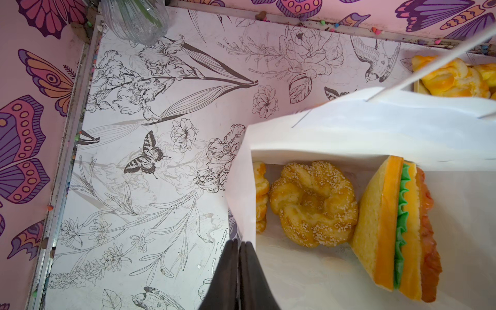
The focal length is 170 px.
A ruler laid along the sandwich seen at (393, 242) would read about 12.2 cm.
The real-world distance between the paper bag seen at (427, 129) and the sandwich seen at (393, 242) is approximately 10.5 cm.
